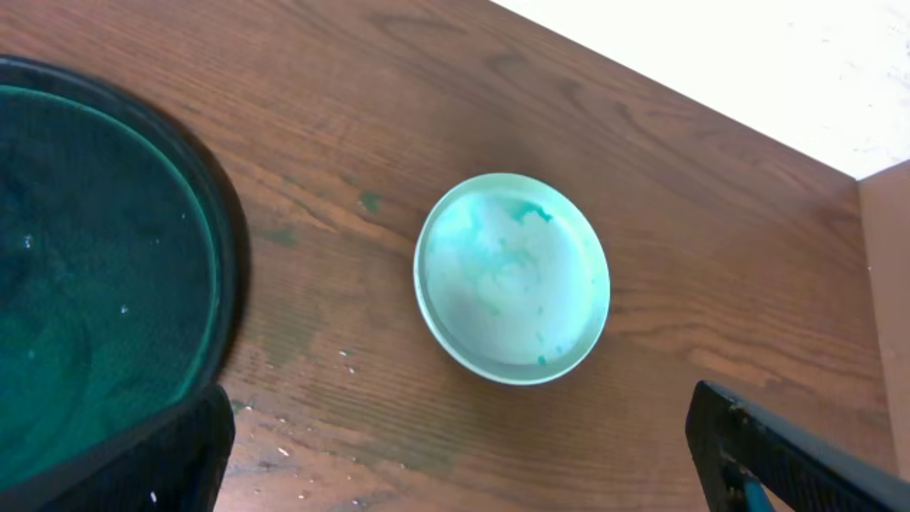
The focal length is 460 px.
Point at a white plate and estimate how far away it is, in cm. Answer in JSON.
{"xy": [514, 278], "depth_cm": 42.0}
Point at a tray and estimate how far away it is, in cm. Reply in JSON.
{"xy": [86, 270], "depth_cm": 32.7}
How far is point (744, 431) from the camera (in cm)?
7.7
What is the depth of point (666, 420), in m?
0.43
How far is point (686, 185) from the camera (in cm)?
54.1
